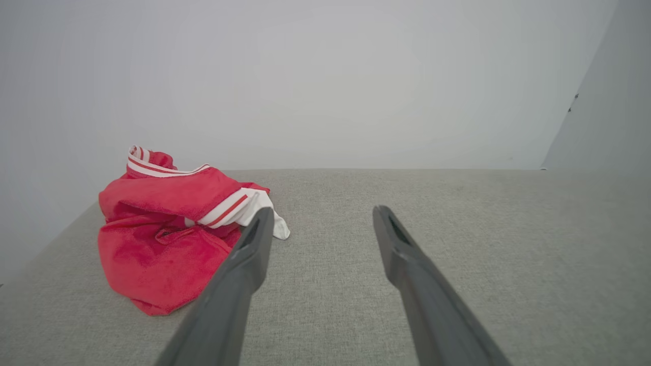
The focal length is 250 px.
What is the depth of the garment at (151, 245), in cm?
23.5
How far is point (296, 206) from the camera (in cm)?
35.2
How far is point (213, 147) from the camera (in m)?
0.58
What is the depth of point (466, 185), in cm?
40.2
